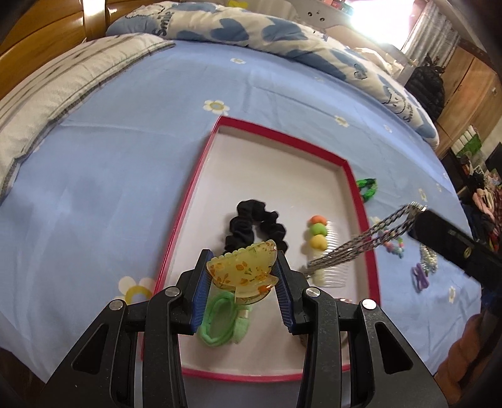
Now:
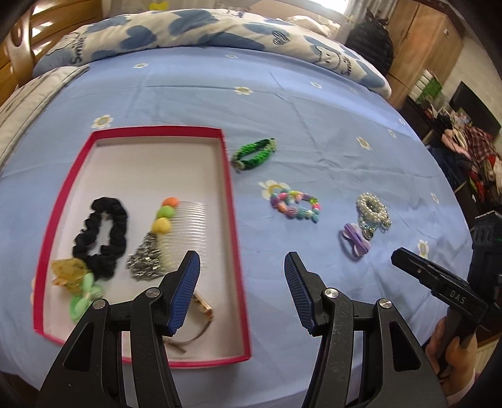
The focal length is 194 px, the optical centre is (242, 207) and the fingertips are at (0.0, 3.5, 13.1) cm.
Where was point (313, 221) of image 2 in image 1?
[399, 256]
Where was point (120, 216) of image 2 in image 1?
[277, 225]
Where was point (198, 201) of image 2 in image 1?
[334, 224]
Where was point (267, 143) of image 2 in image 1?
[372, 182]
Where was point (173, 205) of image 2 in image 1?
[324, 224]
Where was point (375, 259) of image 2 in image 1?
[427, 294]
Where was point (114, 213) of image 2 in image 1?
[270, 220]
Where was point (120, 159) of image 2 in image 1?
[248, 155]
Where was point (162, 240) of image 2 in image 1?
[321, 256]
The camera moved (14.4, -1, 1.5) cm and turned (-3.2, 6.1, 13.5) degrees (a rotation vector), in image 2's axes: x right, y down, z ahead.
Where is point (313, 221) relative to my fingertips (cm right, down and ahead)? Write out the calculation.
In image 1: (399, 256)
Lens distortion: too large to triangulate
Estimated depth ≈ 24.1 cm
Right of the camera ≈ 9.3 cm
Down from the camera ≈ 1.8 cm
From the fingertips = (right, down, depth) − fingertips = (9.3, 1.8, 24.1) − (0.0, 3.5, 13.1) = (9.3, -1.7, 11.0) cm
Between the fingers? no
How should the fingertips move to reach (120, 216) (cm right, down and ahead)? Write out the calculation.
In image 1: (277, 225)
Lens distortion: too large to triangulate
Estimated depth ≈ 17.2 cm
Right of the camera ≈ -12.7 cm
Down from the camera ≈ 1.0 cm
From the fingertips = (right, down, depth) − fingertips = (-12.7, 1.0, 17.2) − (0.0, 3.5, 13.1) = (-12.7, -2.5, 4.1) cm
Between the fingers? no
